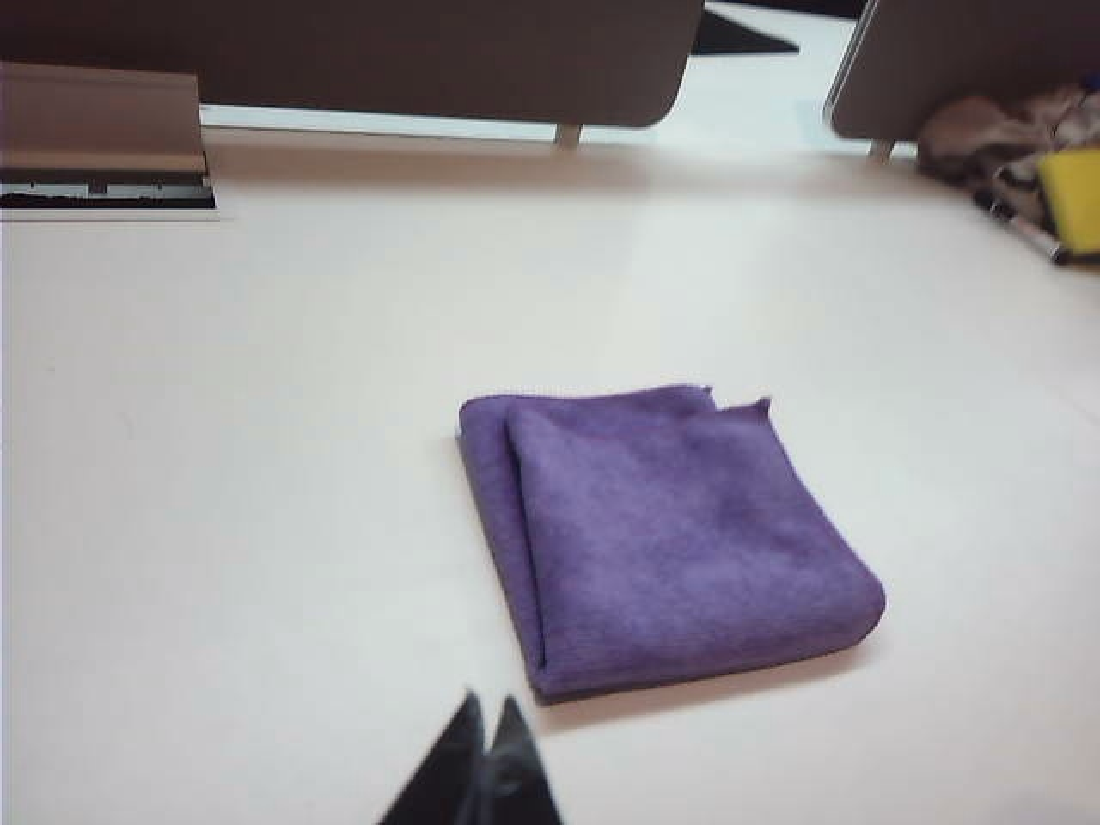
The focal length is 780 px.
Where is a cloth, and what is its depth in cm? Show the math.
Position in the image: (671, 533)
Endpoints: (492, 555), (816, 500)
Size in the image = sqrt((816 - 492)^2 + (555 - 500)^2) = 329 px
True size ≈ 15.6 cm
Depth = focal length * true size / size in the image = 780 * 15.6 / 329 = 37.0 cm
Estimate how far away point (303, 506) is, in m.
0.335
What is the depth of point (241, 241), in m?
0.493
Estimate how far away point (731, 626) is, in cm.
30.2
